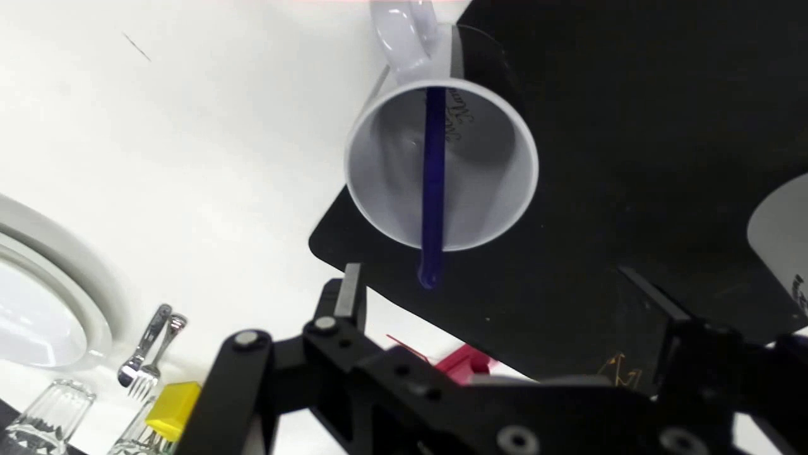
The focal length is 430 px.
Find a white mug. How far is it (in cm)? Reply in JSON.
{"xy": [447, 55], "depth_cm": 19.2}
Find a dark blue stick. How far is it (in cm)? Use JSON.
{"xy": [430, 267], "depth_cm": 20.9}
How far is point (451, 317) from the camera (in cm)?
39.6
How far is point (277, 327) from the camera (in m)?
0.447
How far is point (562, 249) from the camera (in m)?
0.335
